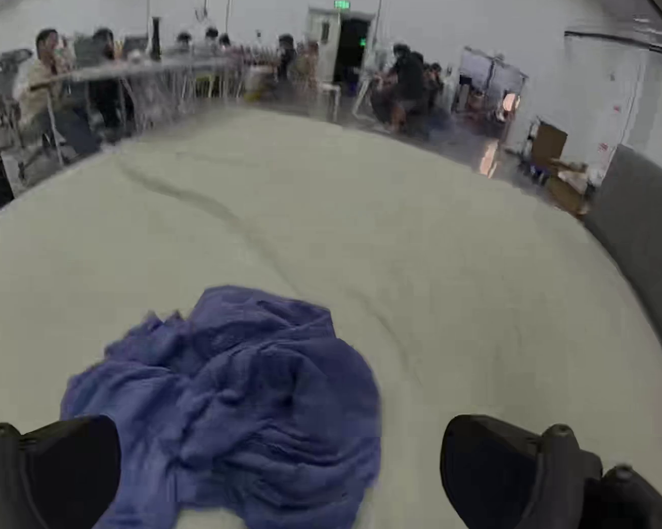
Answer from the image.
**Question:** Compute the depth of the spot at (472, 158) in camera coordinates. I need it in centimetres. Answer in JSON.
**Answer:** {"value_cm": 404.0}

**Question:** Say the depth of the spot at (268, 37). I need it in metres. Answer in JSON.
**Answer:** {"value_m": 5.197}

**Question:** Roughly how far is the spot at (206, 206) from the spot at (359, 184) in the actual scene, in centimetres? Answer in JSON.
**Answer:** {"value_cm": 36.8}

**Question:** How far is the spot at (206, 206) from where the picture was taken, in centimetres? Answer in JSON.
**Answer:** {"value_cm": 45.7}

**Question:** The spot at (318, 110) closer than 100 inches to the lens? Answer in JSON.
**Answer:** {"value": false}

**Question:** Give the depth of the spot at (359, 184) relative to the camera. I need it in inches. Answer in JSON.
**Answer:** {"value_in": 26.5}

